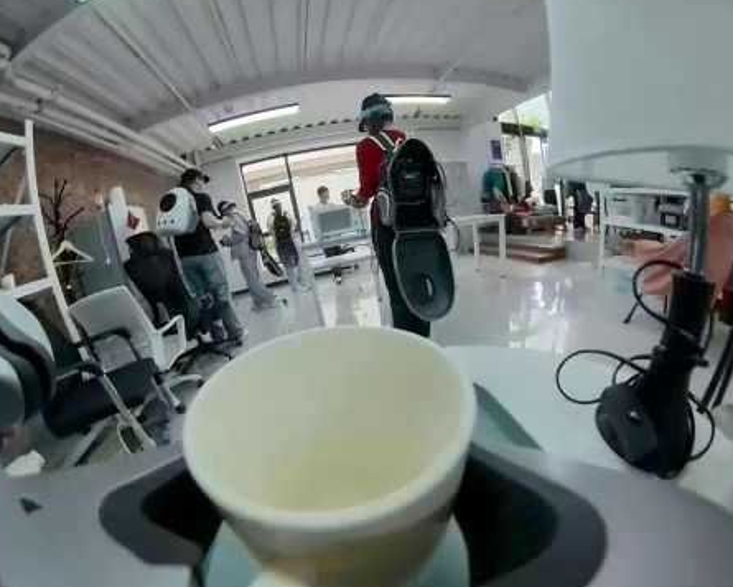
> Which has the larger distance to the camera, the surface at column 121, row 371 or the surface at column 501, row 327?
Options: the surface at column 121, row 371 | the surface at column 501, row 327
the surface at column 501, row 327
> distance from camera to the surface at column 341, row 317?
Options: 1.54 metres | 2.40 metres | 0.99 metres | 3.73 metres
2.40 metres
> Length of the straight line joining the surface at column 274, row 101 and the surface at column 341, row 317?
Options: 3.07 metres | 1.35 metres | 2.03 metres
3.07 metres
> Along the viewing direction, how far away is the surface at column 132, row 404?
Options: 0.39 metres | 2.41 metres | 1.31 metres | 0.72 metres
0.72 metres
> How much distance lies between the surface at column 121, row 371 and the surface at column 150, row 122, point to point?
Options: 0.65 metres | 1.41 metres | 3.08 metres | 6.74 metres
3.08 metres
> How much deeper does the surface at column 274, row 101 sit in the image than the surface at column 532, row 309?
Options: 1.77 metres | 0.88 metres
0.88 metres
> What's the camera depth reading for the surface at column 150, row 122?
Options: 2.09 metres | 3.83 metres
2.09 metres
